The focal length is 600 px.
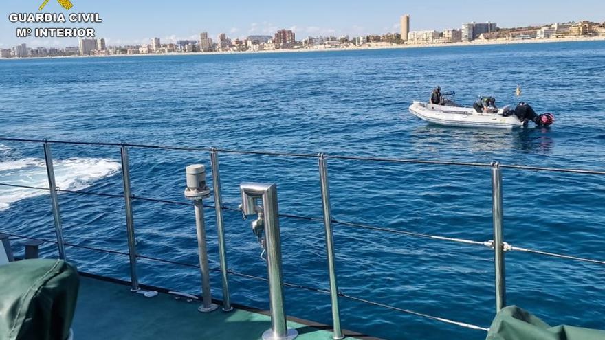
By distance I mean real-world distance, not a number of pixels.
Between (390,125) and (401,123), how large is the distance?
0.70 meters

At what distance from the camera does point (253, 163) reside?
79.2 feet

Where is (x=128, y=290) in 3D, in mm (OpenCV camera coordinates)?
(-1468, 1017, 5059)

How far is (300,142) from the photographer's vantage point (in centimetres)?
2842

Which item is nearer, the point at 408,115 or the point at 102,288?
the point at 102,288

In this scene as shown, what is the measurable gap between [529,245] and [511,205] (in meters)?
3.53

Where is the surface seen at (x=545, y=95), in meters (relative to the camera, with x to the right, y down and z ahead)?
(17.53, -5.36, 43.16)

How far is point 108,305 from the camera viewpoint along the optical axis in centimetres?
475

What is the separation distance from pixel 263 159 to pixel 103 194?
20.2m

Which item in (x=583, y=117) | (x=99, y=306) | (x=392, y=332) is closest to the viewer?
(x=99, y=306)

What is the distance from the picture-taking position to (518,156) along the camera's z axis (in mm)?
24312

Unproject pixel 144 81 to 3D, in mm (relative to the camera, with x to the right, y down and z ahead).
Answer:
(-21175, -11851, 79938)

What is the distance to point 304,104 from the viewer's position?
144ft

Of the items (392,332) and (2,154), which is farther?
(2,154)

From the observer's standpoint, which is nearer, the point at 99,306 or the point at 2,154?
the point at 99,306

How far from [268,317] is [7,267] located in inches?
88.2

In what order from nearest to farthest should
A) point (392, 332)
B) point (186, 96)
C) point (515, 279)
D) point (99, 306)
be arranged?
point (99, 306) → point (392, 332) → point (515, 279) → point (186, 96)

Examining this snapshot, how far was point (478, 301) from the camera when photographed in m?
10.0

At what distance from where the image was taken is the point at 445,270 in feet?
37.2

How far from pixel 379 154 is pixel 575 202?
31.0 feet

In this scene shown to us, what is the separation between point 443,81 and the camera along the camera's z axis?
2443 inches

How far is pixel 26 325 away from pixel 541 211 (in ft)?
51.2

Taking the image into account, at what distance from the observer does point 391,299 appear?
34.2 feet
